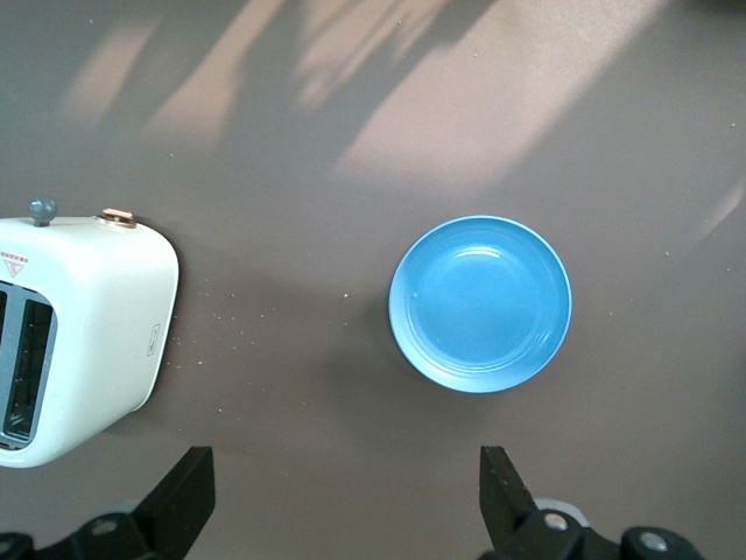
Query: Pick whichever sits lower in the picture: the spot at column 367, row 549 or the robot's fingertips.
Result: the spot at column 367, row 549
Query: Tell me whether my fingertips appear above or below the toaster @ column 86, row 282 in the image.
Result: below
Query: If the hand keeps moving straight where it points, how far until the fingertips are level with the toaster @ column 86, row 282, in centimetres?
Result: 22 cm
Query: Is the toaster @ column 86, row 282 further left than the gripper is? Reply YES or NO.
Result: YES
